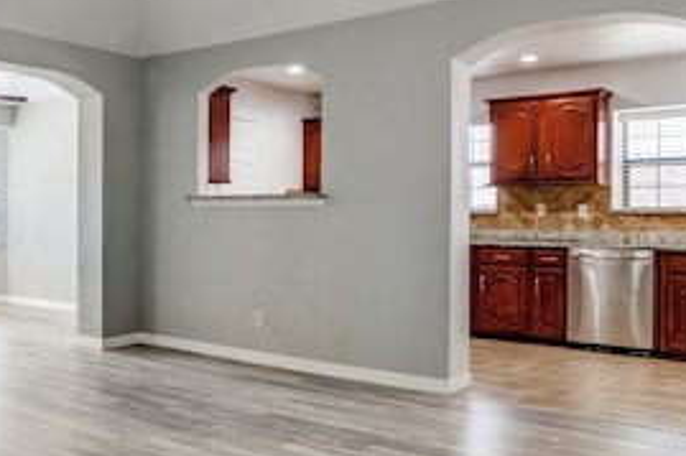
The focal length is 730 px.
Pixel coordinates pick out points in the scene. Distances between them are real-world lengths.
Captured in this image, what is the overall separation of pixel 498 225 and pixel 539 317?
129cm

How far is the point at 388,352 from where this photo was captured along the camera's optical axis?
5557mm

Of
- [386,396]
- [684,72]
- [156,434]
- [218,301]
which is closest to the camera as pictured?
[156,434]

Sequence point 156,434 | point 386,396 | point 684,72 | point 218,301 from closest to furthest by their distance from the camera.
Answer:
1. point 156,434
2. point 386,396
3. point 218,301
4. point 684,72

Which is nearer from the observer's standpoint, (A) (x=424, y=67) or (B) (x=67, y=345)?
(A) (x=424, y=67)

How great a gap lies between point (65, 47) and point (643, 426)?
4941 millimetres

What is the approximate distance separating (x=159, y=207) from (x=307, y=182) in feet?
11.7

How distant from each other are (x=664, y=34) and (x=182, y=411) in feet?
17.1

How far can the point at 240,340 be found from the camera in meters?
6.20

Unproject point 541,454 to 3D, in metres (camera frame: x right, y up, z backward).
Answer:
(0.95, -1.15, -4.09)

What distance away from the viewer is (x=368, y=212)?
563 centimetres

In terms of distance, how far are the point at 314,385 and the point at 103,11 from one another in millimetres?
3434

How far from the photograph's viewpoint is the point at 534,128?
26.5 ft

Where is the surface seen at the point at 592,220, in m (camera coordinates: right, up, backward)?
(2.40, 0.08, -8.24)

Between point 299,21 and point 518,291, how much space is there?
3617mm

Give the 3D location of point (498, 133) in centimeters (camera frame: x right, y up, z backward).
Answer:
(152, 99, -825)

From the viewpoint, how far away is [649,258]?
23.5 feet

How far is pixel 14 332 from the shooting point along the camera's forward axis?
7.07 m

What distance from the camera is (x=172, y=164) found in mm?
6542

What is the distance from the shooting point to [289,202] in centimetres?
595

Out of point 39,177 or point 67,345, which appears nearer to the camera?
point 67,345

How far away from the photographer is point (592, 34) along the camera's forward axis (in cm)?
670

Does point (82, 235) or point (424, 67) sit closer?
point (424, 67)
